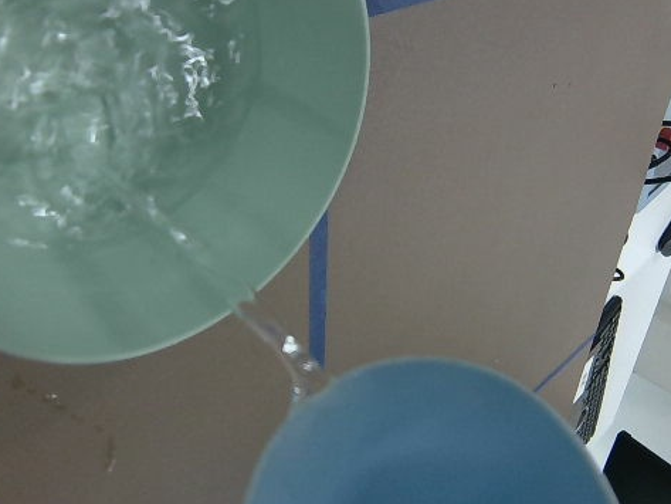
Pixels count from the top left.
Input: Is point <361, 294> or is point <67, 220> the farther one from the camera?
Output: Point <361, 294>.
Input: I'd like the distance from the camera to point <488, 135>. (in metres)
Output: Approximately 0.338 m.
Input: How far do you reckon point <175, 232> is from point <67, 220>? (in metres)
Output: Approximately 0.030 m.
Input: Work out how far point <216, 491> is from the camera's viewpoint. (in metres)
Output: Approximately 0.304 m.
Input: What depth does the camera see point <424, 111> at? (in metres)
Output: Approximately 0.287 m.
Input: Give the 3D distance separating point <361, 294> and point <424, 111>. (in metres)
Output: Approximately 0.092 m.
Input: Tell me which of point <457, 33> and point <175, 232> sits nearer to the lens.
Output: Point <175, 232>.
